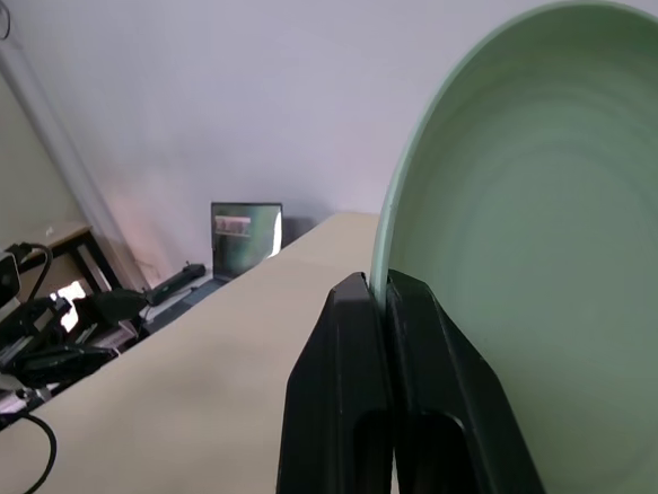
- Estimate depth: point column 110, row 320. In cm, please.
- 36.3 centimetres
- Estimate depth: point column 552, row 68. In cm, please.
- 12.9 centimetres
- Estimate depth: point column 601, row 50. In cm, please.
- 13.2 centimetres
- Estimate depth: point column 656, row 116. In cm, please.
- 14.5 centimetres
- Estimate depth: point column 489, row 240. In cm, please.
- 12.8 centimetres
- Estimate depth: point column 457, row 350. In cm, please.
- 7.0 centimetres
